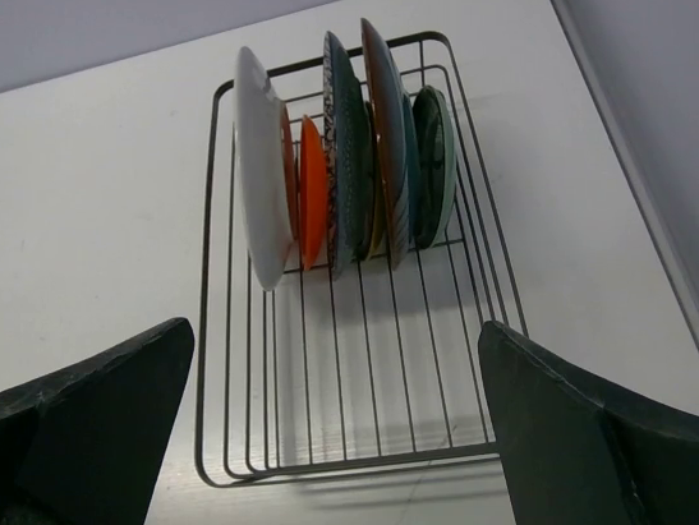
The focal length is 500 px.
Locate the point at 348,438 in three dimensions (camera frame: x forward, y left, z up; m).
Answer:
(0.450, 0.001, -0.159)

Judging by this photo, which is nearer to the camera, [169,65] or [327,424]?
[327,424]

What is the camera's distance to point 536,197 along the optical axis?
0.52m

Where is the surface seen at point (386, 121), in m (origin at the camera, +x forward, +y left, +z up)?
(0.344, -0.025, 0.096)

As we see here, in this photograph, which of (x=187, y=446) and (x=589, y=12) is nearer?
(x=187, y=446)

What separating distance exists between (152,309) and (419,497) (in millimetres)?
344

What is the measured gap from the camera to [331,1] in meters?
0.74

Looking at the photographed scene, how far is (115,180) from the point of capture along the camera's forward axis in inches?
26.04

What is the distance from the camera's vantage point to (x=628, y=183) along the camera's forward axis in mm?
501

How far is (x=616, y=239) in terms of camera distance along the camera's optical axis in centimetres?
47.8

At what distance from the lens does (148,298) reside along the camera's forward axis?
0.57m

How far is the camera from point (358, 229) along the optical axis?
0.36 meters

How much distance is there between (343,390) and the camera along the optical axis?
470 mm

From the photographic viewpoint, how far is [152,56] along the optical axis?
2.502 feet

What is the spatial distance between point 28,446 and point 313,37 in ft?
2.33

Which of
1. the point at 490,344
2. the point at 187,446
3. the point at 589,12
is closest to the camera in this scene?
the point at 490,344

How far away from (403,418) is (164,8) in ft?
2.19

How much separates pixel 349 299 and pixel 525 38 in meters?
0.39

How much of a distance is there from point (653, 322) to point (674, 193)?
138 millimetres

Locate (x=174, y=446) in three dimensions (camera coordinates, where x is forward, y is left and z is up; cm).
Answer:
(48.4, 17.0, -17.9)

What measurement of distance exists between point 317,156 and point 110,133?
432 mm

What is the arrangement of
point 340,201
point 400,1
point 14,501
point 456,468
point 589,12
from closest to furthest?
1. point 14,501
2. point 340,201
3. point 456,468
4. point 589,12
5. point 400,1

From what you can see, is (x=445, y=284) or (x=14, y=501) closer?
(x=14, y=501)
